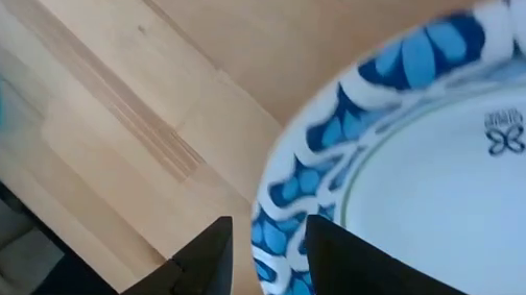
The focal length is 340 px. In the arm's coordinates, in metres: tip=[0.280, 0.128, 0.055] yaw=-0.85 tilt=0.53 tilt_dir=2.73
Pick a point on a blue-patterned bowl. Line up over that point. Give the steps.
Blue-patterned bowl: at (492, 48)
Where the gripper would land: (283, 204)
Gap right in the picture ≈ 0.043 m
Gap up in the picture ≈ 0.057 m
Picture right, in the arm's axes = (cos(yaw), sin(yaw)) = (cos(-0.85), sin(-0.85)) = (0.660, -0.751)
Picture up, in the arm's axes = (-sin(yaw), cos(yaw)) = (0.751, 0.660)
Move = gap right · picture right + gap up · picture up = 0.043 · (0.660, -0.751) + 0.057 · (0.751, 0.660) = (0.071, 0.005) m
Goal = tip + move = (0.280, 0.128) + (0.071, 0.005) = (0.351, 0.133) m
Distance to move = √(0.071² + 0.005²) = 0.071 m
Lined up already (within 0.02 m)? 0.071 ≥ 0.02, so no
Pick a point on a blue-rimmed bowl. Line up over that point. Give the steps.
Blue-rimmed bowl: at (469, 52)
Where the gripper would land: (283, 204)
Gap right in the picture ≈ 0.040 m
Gap up in the picture ≈ 0.056 m
Picture right, in the arm's axes = (cos(yaw), sin(yaw)) = (cos(-0.85), sin(-0.85)) = (0.660, -0.751)
Picture up, in the arm's axes = (-sin(yaw), cos(yaw)) = (0.751, 0.660)
Move = gap right · picture right + gap up · picture up = 0.040 · (0.660, -0.751) + 0.056 · (0.751, 0.660) = (0.068, 0.007) m
Goal = tip + move = (0.280, 0.128) + (0.068, 0.007) = (0.348, 0.135) m
Distance to move = √(0.068² + 0.007²) = 0.068 m
Lined up already (within 0.02 m)? 0.068 ≥ 0.02, so no
